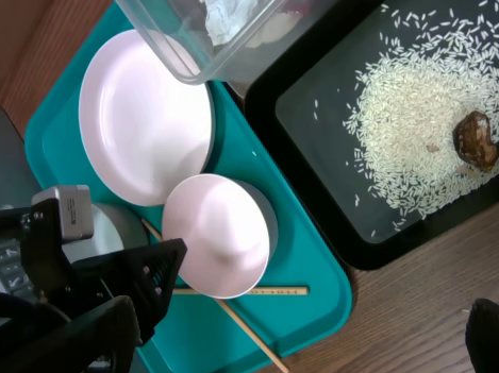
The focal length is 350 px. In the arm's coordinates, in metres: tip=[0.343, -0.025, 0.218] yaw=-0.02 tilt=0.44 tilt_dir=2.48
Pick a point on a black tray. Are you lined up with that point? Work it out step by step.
Black tray: pixel (363, 254)
Going straight down, the gripper lands at: (391, 190)
Offset right in the picture ≈ -0.022 m
Offset up in the picture ≈ -0.058 m
Picture right, in the arm's axes = (cos(yaw), sin(yaw)) = (cos(-0.02), sin(-0.02)) = (1.000, -0.020)
Picture up, in the arm's axes = (-sin(yaw), cos(yaw)) = (0.020, 1.000)
Move = offset right × picture right + offset up × picture up = -0.022 × (1.000, -0.020) + (-0.058) × (0.020, 1.000) = (-0.023, -0.058) m
New position = tip + move = (0.343, -0.025) + (-0.023, -0.058) = (0.320, -0.083) m
Distance to move = √((-0.023)² + (-0.058)²) = 0.062 m
Lined up (within 0.02 m)? 0.062 ≥ 0.02, so no
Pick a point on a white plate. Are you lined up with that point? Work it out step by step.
White plate: pixel (146, 113)
Going straight down, the gripper lands at: (391, 190)
Offset right in the picture ≈ -0.271 m
Offset up in the picture ≈ 0.070 m
Picture right, in the arm's axes = (cos(yaw), sin(yaw)) = (cos(-0.02), sin(-0.02)) = (1.000, -0.020)
Picture up, in the arm's axes = (-sin(yaw), cos(yaw)) = (0.020, 1.000)
Move = offset right × picture right + offset up × picture up = -0.271 × (1.000, -0.020) + 0.070 × (0.020, 1.000) = (-0.270, 0.075) m
New position = tip + move = (0.343, -0.025) + (-0.270, 0.075) = (0.073, 0.050) m
Distance to move = √((-0.270)² + 0.075²) = 0.280 m
Lined up (within 0.02 m)? 0.280 ≥ 0.02, so no
